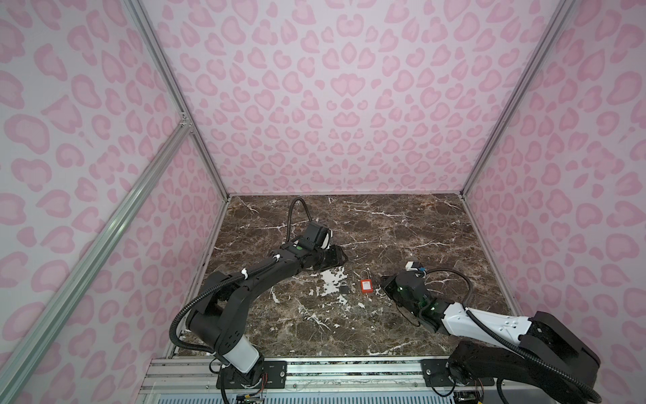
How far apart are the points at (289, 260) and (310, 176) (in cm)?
65.9
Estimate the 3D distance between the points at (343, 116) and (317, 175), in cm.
31.4
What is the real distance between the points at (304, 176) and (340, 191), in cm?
19.8
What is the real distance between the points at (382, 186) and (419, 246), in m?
0.36
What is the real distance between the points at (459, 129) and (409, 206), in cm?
37.7
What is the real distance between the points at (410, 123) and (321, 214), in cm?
53.2
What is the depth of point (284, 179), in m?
1.20
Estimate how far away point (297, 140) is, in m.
1.05
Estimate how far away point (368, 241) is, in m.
1.05
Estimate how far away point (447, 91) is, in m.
0.90
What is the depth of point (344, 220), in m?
1.13
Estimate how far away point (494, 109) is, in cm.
95.0
